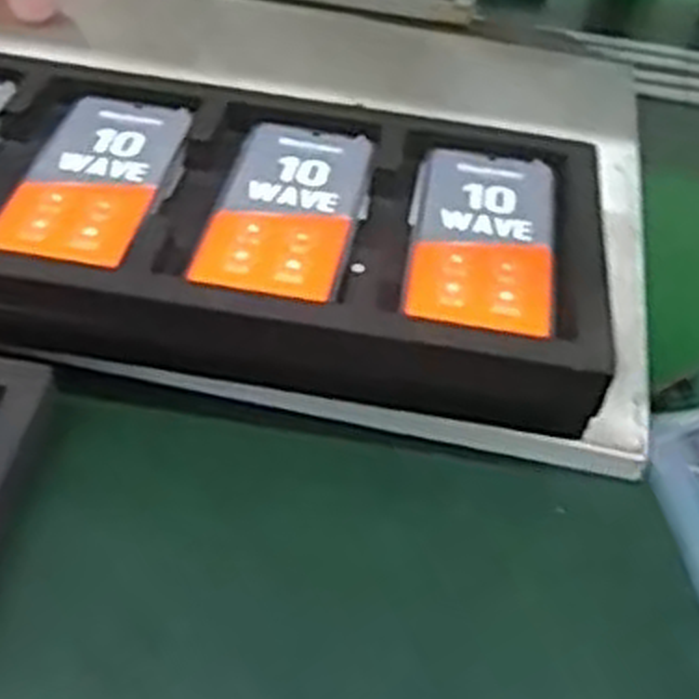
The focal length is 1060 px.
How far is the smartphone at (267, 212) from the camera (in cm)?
60.1
